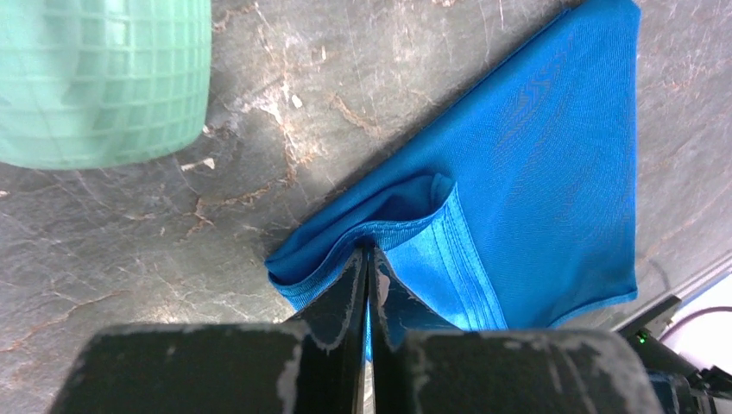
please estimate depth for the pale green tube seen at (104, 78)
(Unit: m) Approximately 0.053 meters
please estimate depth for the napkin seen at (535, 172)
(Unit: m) Approximately 0.188 meters
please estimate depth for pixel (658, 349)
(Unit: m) Approximately 0.402 meters
